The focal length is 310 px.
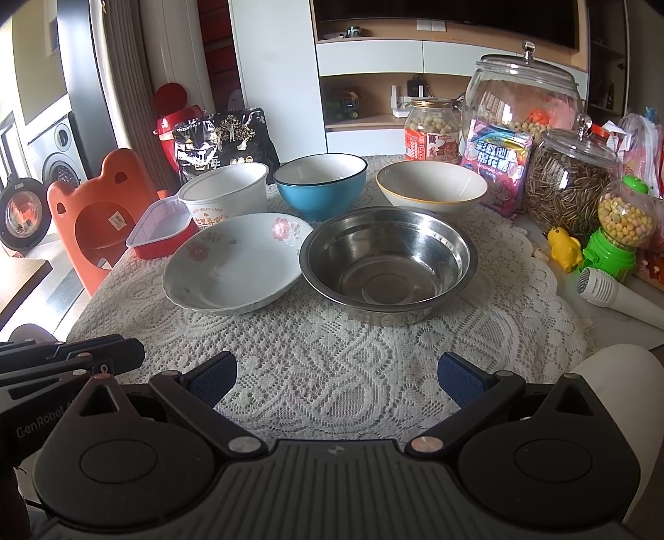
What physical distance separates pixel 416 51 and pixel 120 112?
1595mm

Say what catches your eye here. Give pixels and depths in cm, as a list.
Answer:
- pink packet (498, 165): 42.5 cm

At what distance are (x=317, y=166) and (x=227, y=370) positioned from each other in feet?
1.464

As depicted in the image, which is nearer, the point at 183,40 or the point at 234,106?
the point at 183,40

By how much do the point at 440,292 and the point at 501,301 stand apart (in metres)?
0.070

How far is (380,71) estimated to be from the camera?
4.618 ft

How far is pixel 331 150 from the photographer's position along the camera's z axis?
1.737 meters

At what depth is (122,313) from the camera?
34.0cm

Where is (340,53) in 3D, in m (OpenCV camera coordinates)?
(0.021, -1.229, 1.355)

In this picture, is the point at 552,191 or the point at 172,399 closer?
the point at 172,399

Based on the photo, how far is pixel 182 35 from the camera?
1.169 metres

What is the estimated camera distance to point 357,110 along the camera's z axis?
1698mm

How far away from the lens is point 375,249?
1.213 ft

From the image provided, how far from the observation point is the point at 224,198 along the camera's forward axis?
0.388 meters

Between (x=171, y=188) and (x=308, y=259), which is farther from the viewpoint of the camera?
(x=171, y=188)

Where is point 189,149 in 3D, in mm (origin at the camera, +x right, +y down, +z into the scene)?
(-325, -288, 585)

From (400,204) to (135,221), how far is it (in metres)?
0.677

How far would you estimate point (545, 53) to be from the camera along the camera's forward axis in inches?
47.86
